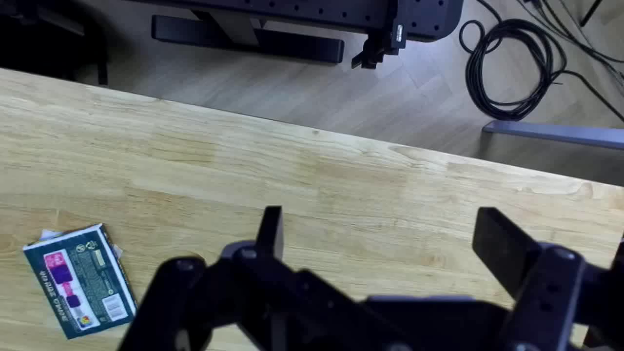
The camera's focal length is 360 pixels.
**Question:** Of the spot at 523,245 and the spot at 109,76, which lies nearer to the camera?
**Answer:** The spot at 523,245

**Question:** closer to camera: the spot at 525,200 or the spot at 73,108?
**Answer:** The spot at 73,108

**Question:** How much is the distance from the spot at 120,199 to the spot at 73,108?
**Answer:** 14.4 cm

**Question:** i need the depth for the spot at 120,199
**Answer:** 54.0 cm

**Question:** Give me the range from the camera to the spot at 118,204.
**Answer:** 54.1 cm

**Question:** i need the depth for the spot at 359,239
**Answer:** 58.3 cm

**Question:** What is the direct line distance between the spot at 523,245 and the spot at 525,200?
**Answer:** 54.6 cm

